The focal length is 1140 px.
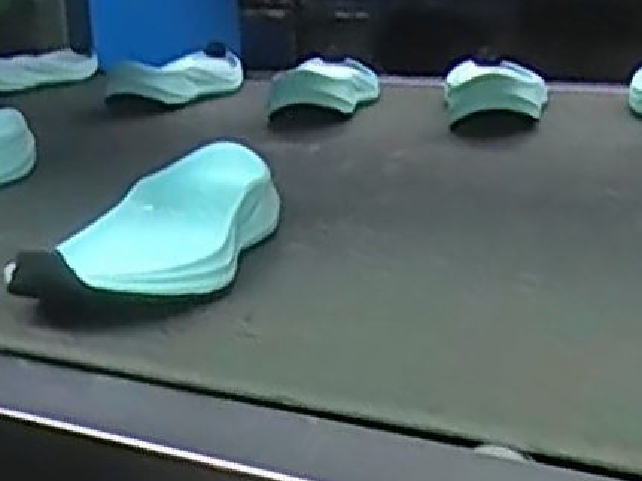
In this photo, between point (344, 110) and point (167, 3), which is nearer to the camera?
point (344, 110)

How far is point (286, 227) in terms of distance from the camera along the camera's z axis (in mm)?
632

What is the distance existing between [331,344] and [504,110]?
475 mm

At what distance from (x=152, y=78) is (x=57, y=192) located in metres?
0.282

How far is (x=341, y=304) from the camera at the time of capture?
51.4 cm

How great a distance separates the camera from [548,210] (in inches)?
25.57

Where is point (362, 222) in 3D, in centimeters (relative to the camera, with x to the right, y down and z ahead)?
(2.4, -1.0, 64.6)

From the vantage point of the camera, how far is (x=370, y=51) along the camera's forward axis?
205.6 cm

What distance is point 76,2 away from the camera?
1.347 meters

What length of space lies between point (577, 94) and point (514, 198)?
0.354 metres

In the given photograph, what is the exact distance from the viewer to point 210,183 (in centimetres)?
60.2

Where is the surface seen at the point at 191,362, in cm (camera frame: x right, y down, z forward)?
(-5.1, 4.8, 44.8)

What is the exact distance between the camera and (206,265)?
0.515m

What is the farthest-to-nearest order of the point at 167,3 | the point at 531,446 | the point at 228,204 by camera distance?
1. the point at 167,3
2. the point at 228,204
3. the point at 531,446

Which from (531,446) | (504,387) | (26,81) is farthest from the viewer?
(26,81)

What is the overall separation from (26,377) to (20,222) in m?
0.272

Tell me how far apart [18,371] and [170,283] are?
7.4cm

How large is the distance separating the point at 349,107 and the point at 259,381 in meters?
0.548

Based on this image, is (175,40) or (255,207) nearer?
(255,207)

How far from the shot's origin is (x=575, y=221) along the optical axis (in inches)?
24.54

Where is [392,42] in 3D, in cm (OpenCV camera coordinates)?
(13.1, -36.4, 209.7)

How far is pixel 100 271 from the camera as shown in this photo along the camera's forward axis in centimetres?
47.3

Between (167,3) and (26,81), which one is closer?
(26,81)
